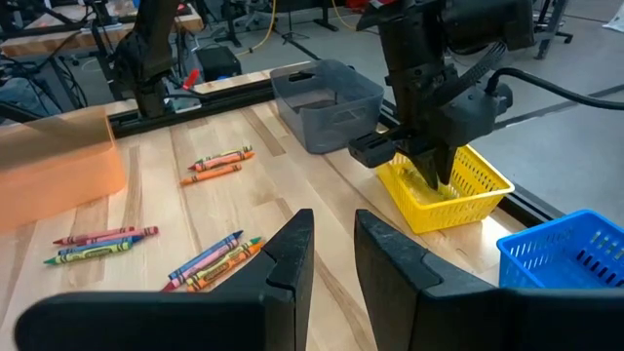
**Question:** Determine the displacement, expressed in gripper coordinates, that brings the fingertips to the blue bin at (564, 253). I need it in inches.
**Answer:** Right by 9.5 in, down by 5.1 in, forward by 6.8 in.

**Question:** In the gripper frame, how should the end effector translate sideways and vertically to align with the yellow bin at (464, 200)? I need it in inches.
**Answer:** Right by 5.6 in, down by 3.2 in.

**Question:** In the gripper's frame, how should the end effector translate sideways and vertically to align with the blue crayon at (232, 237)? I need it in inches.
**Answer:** Left by 4.1 in, down by 5.5 in.

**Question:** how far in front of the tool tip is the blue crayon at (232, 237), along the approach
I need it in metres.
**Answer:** 0.222 m.

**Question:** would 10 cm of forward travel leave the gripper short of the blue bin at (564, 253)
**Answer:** Yes.

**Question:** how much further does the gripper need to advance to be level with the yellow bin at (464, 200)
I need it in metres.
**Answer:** 0.196 m.

